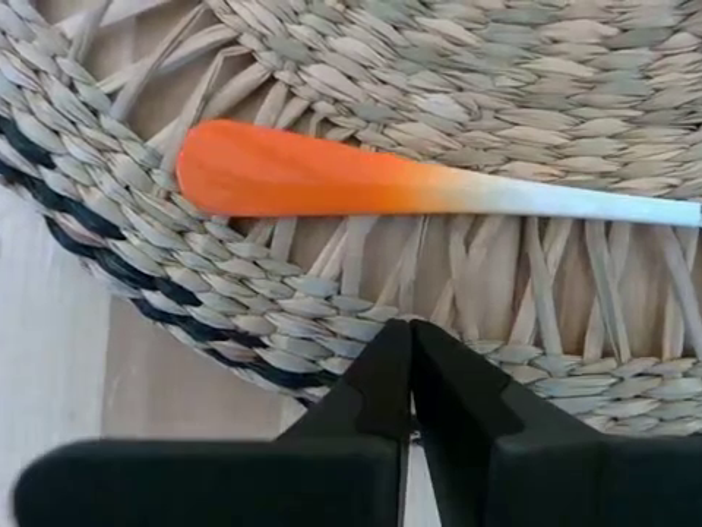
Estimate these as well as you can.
Question: Could you work out the distance between the spot at [18, 196] and the spot at [454, 91]? Report lengths in mm.
Answer: ~102 mm.

Question: Please tell me the depth of the spot at [18, 196] as seen from the camera. Report lengths in mm.
Answer: ~110 mm.

Question: Estimate depth: the spot at [141, 193]. Report lengths in mm.
Answer: ~103 mm.

Question: is the spot at [454, 91] further away than 50 mm from cam
(Y/N)
Answer: Y.

Question: distance camera the spot at [585, 54]
Report lengths in mm.
Answer: ~102 mm.

